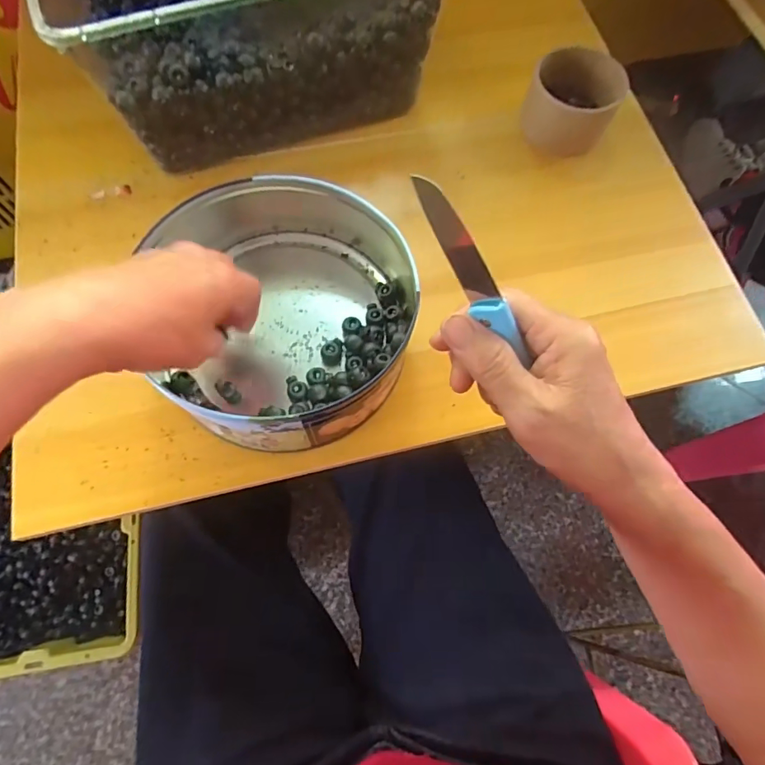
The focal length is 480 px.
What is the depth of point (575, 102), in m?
0.43
